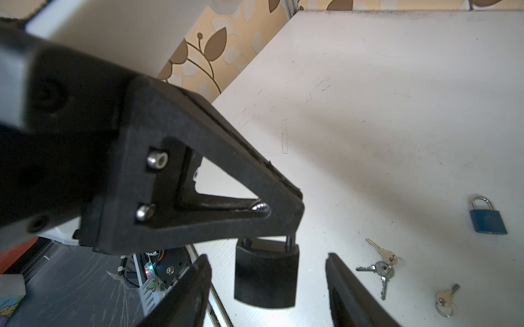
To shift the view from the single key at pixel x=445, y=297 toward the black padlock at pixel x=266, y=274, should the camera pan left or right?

Left

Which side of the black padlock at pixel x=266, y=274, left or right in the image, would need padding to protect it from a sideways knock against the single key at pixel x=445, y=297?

Right

